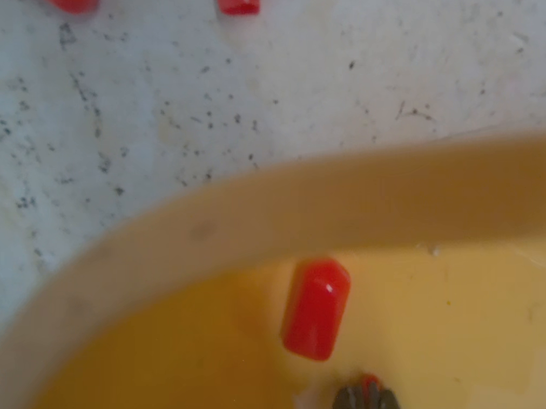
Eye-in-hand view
Which is the more faraway one, point (8, 222) or point (411, 7)?
That's point (8, 222).
Tell me the distance from the viewpoint to point (523, 399).
8.0 centimeters.
i need the depth for point (397, 389)
Approximately 9.1 centimeters.
Give me the range from the camera to point (446, 128).
It's 7.2 centimeters away.
